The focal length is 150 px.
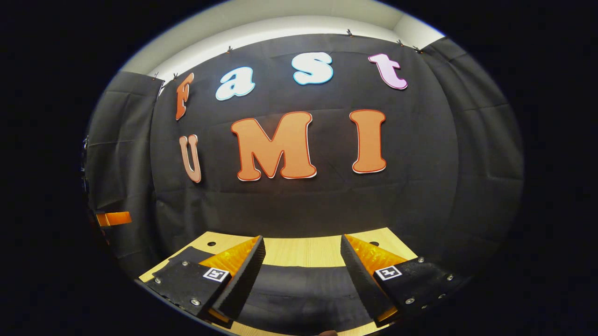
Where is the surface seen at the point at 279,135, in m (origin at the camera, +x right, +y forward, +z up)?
(-0.085, 0.592, 0.170)

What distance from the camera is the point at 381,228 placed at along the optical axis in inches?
28.46

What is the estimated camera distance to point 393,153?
59.6 centimetres

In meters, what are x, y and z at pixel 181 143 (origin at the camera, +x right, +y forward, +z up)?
(-0.644, 0.602, 0.178)

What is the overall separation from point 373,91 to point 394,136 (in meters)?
0.26

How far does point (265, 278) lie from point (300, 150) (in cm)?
60.4

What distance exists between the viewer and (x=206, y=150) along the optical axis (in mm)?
626

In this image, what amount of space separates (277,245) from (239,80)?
3.195ft

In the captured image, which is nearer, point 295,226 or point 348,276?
point 348,276

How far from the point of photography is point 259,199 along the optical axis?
0.68m

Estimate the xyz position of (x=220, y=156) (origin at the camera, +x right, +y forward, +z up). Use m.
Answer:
(-0.376, 0.636, 0.083)

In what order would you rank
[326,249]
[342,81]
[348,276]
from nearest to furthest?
[348,276] → [342,81] → [326,249]

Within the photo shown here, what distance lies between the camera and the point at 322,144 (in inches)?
23.63

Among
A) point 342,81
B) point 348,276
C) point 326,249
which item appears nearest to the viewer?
point 348,276

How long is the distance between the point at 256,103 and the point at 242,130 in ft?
0.49

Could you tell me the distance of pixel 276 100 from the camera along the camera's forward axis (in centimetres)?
56.4

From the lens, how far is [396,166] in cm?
61.4

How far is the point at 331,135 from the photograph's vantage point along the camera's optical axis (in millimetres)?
588

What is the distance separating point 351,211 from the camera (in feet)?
2.25

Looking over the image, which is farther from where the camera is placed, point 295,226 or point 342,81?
point 295,226

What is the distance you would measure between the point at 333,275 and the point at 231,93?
38.95 inches

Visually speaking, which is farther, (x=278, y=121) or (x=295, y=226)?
(x=295, y=226)

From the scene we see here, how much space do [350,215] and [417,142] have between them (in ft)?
1.83
